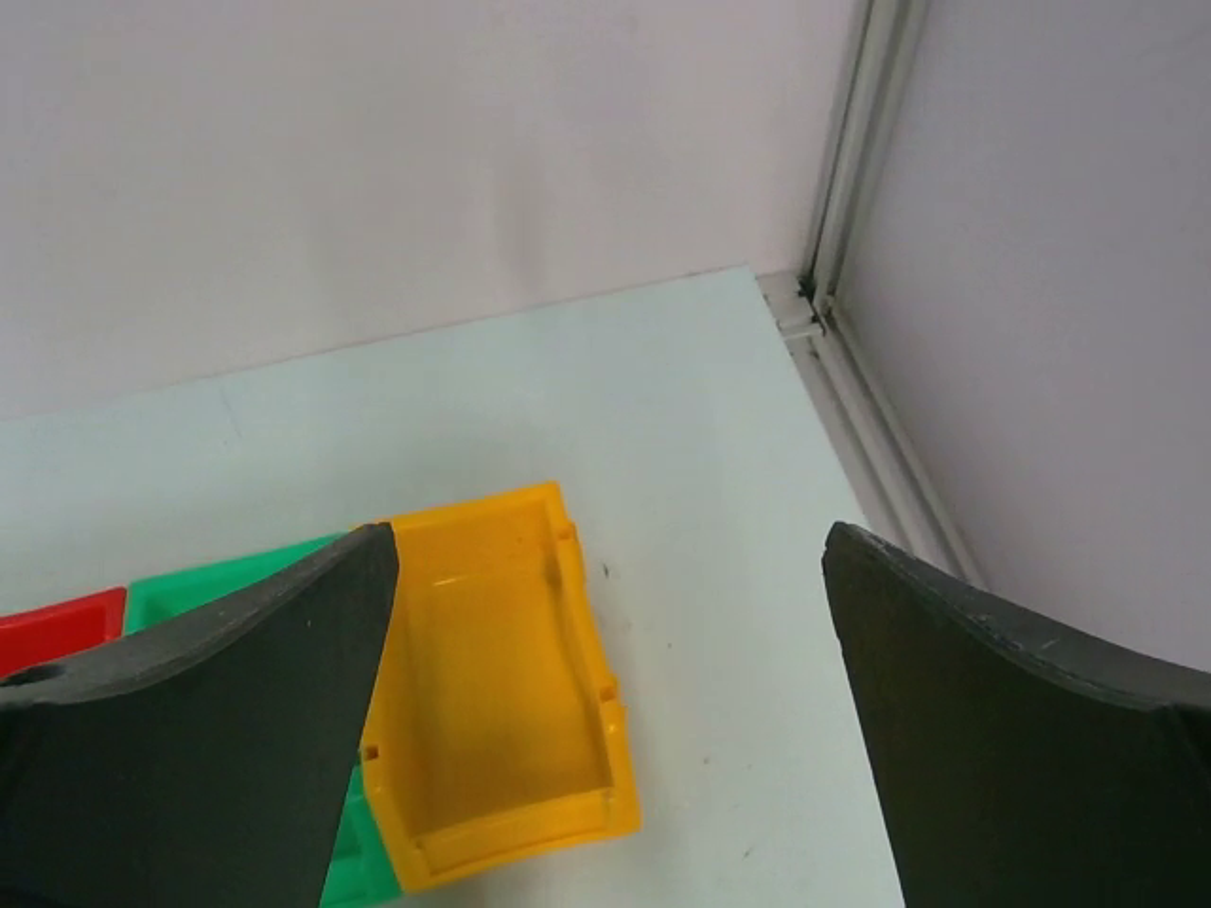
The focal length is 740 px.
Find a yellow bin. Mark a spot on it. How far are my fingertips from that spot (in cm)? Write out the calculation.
Where the fingertips would meet: at (608, 543), depth ≈ 14.9 cm
Yellow bin: at (492, 691), depth ≈ 43.5 cm
Ahead = object depth - fingertip depth = 43.5 - 14.9 = 28.6 cm
Right of the fingertips ≈ -7.0 cm
Down from the fingertips ≈ 12.0 cm
Total distance = sqrt(ahead^2 + right^2 + down^2) = sqrt(28.6^2 + (-7.0)^2 + 12.0^2) = 31.8 cm
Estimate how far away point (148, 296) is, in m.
0.511
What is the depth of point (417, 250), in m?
0.530
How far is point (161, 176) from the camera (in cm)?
44.4
